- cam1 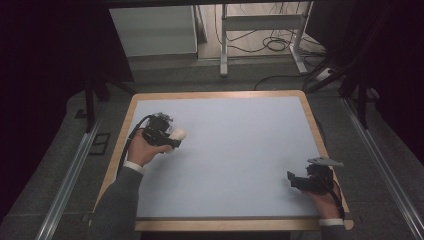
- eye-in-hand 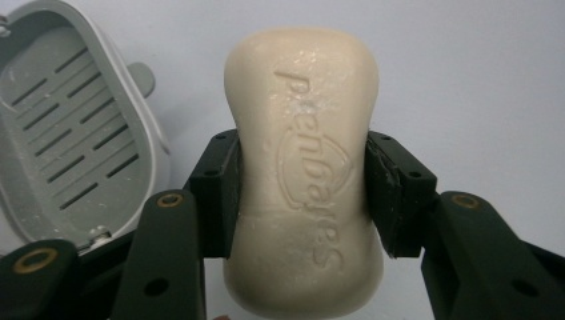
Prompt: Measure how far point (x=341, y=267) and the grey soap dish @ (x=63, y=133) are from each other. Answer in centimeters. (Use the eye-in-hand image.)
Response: 15.3

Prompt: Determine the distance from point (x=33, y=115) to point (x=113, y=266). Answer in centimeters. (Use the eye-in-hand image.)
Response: 13.5

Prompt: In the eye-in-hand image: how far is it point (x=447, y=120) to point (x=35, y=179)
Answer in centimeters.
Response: 25.1

